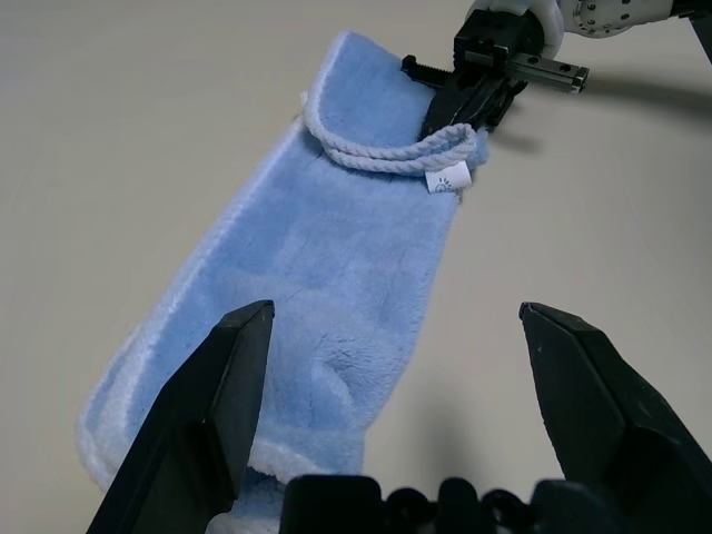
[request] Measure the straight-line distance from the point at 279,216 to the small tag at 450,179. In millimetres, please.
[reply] ~89 mm
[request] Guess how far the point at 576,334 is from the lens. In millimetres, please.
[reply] ~93 mm
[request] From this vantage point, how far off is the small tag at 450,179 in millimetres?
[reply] ~228 mm
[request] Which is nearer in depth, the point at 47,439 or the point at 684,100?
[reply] the point at 47,439
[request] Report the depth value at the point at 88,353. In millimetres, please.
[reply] ~187 mm
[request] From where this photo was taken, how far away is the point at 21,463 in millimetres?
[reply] ~160 mm
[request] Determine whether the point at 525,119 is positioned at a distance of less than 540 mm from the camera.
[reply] yes
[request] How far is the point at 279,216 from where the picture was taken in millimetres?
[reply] ~223 mm
